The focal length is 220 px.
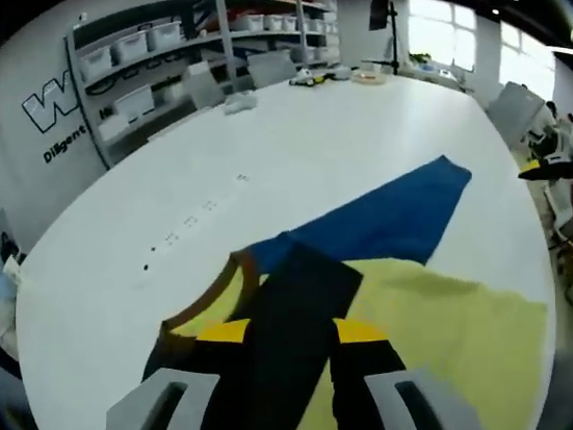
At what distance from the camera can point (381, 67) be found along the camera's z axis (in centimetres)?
137.5

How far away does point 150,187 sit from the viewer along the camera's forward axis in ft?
1.43

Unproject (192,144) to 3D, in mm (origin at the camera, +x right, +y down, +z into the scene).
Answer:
(-273, -207, 581)

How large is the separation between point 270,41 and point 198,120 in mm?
3201

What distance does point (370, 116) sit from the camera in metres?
0.59

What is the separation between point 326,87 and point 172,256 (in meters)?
1.00

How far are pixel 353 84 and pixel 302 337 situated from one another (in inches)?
45.92

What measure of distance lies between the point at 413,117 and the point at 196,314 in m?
0.76

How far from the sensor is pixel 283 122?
0.60 meters

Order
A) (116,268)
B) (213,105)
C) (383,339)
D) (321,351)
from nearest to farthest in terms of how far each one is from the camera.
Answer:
(383,339), (321,351), (116,268), (213,105)

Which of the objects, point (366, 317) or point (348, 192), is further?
point (348, 192)

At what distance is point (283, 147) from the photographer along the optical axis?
473mm

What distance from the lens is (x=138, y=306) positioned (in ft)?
0.73

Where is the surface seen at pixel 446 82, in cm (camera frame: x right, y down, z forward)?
(216.7, -184.8, 202.2)

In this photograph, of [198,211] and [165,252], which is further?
[198,211]

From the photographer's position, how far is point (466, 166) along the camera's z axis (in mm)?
362

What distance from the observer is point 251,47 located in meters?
2.61

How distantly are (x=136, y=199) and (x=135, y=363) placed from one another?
1.173 ft

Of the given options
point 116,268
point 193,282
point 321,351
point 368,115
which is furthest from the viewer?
point 368,115

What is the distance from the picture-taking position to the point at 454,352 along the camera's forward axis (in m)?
0.14

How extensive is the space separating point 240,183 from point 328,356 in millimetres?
310

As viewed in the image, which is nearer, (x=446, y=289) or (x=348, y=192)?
(x=446, y=289)

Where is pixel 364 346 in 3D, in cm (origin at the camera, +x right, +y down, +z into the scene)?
(3.3, 5.5, 7.8)
